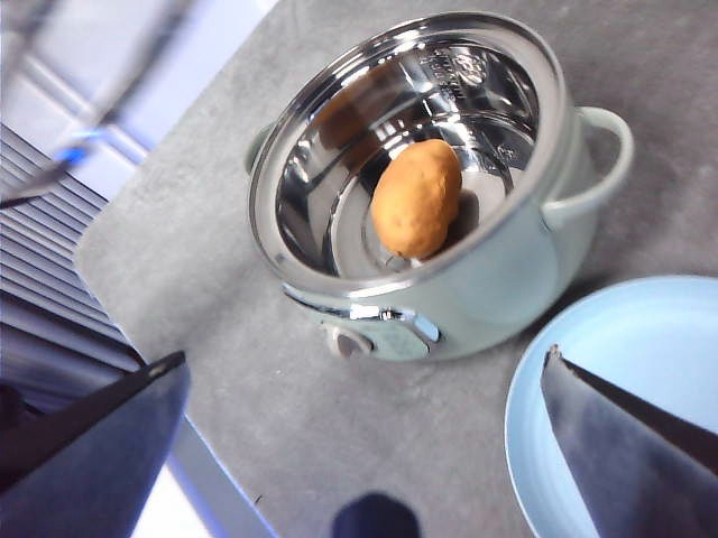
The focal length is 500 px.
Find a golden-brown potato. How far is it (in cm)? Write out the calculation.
Position in the image: (417, 196)
Edge pixels: (393, 254), (442, 139)
Size in the image = √((442 - 393)² + (254 - 139)²) = 125 px
Physical size ≈ 9.4 cm
Distance = focal length · physical size / size in the image = 500 · 9.4 / 125 = 37.6 cm
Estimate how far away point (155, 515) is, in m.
0.468
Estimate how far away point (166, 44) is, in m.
1.296
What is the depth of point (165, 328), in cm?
57.8
